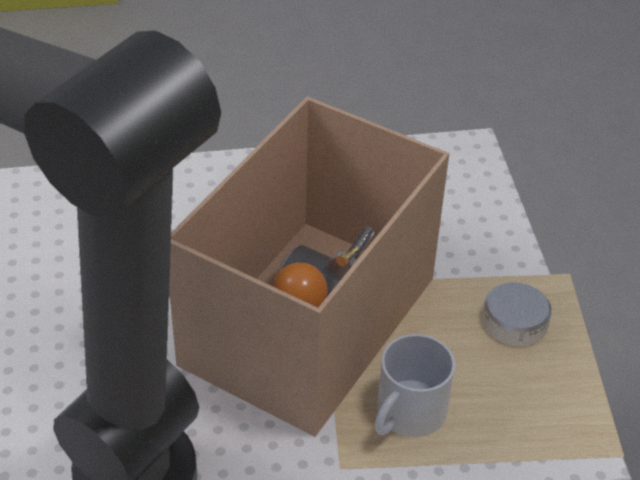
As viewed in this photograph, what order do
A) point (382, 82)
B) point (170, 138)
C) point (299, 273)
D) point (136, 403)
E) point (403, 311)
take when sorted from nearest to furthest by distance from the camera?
point (170, 138) → point (136, 403) → point (299, 273) → point (403, 311) → point (382, 82)

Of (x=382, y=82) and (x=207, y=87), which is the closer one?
(x=207, y=87)

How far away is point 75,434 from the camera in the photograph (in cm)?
122.5

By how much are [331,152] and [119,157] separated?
26.38 inches

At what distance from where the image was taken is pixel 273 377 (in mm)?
1363

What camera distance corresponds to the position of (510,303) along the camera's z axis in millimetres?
1504

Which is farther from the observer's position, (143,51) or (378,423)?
(378,423)

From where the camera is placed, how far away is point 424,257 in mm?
1503

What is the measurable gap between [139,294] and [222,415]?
1.317 feet

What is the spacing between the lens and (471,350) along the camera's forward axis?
4.900 ft

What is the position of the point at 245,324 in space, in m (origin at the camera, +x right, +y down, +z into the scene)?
(-0.083, 0.094, 1.327)

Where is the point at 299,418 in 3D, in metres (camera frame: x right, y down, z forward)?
(-0.024, 0.208, 1.388)

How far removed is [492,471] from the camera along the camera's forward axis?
4.487 ft

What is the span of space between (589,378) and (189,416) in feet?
1.67

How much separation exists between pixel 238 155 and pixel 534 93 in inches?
54.69

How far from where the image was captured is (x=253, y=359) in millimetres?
1362

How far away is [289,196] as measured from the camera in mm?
1555
